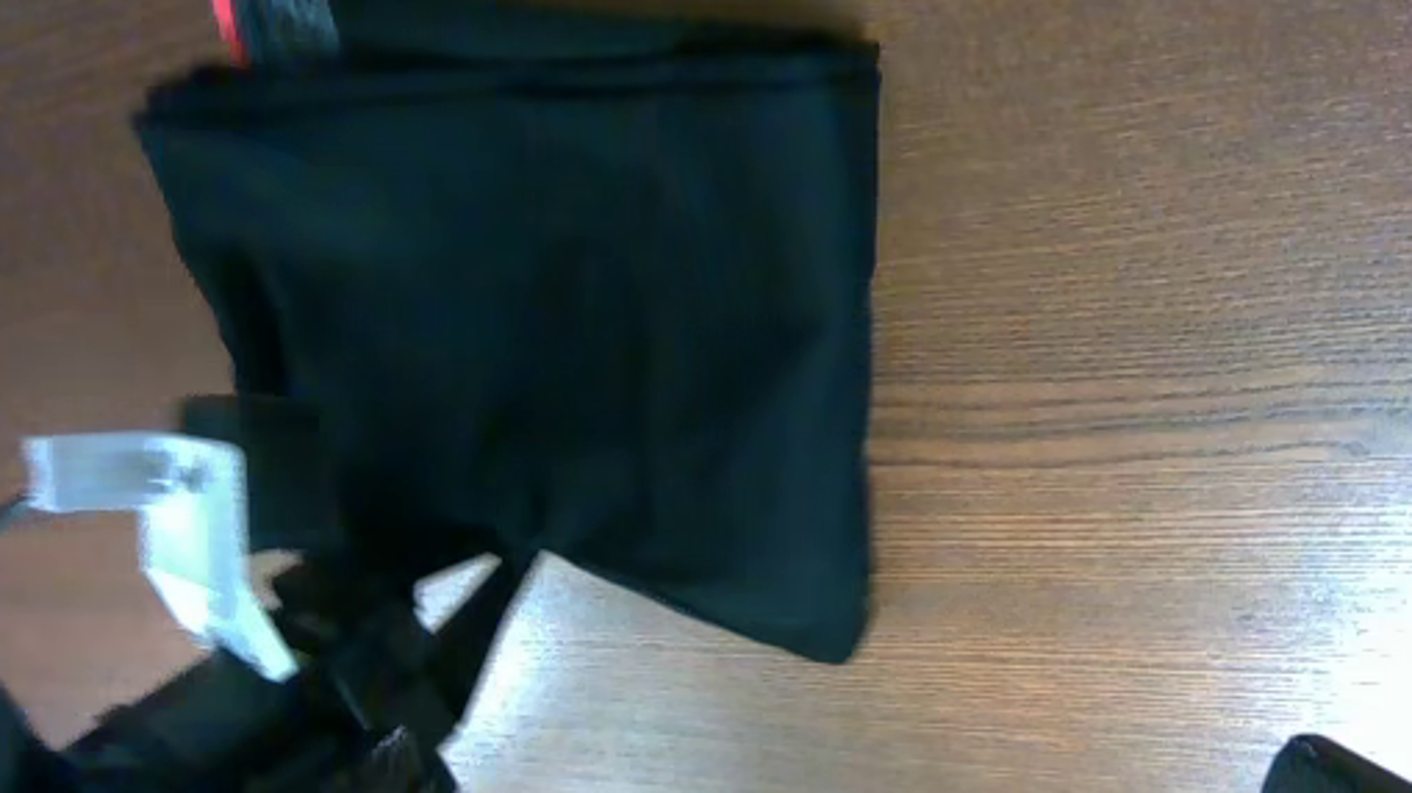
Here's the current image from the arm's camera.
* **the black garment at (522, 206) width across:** 7.2 inches
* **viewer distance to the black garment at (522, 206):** 11.9 inches
